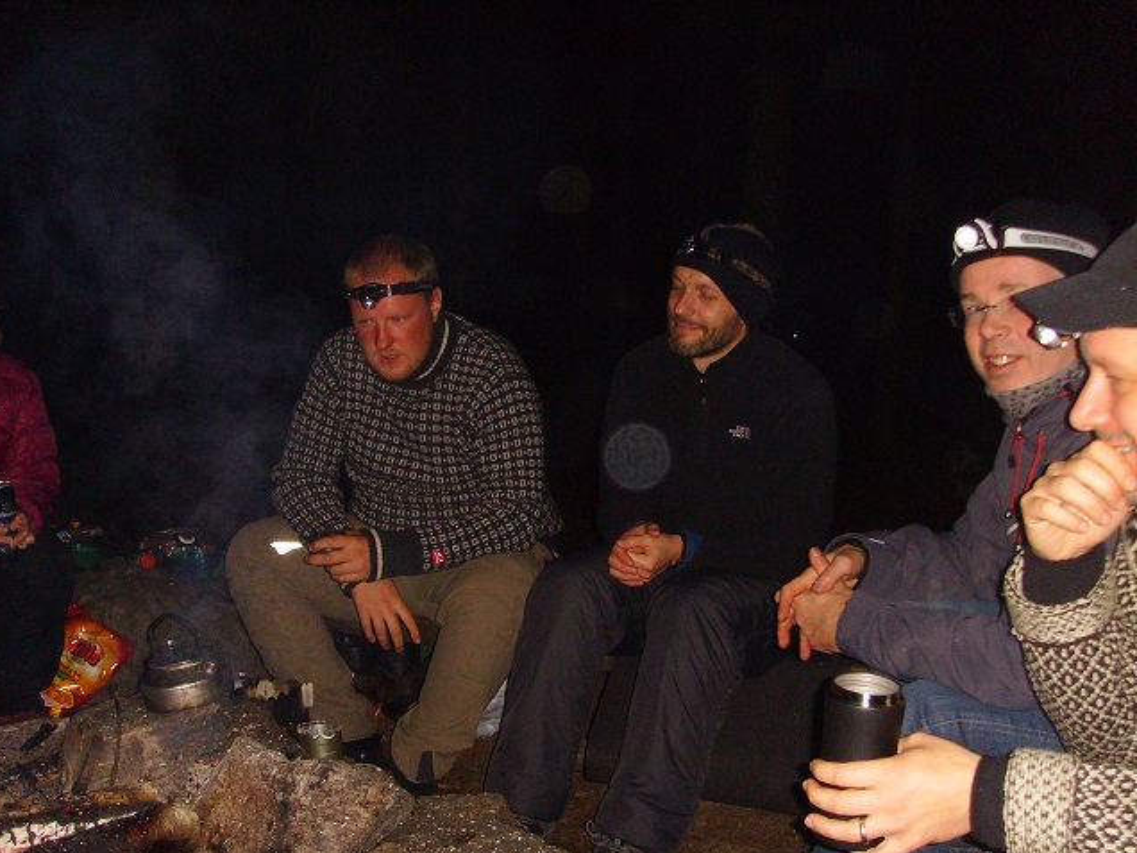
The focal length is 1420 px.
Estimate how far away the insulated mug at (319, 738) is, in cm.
238.0
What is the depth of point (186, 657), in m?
2.63
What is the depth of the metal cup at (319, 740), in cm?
238.0
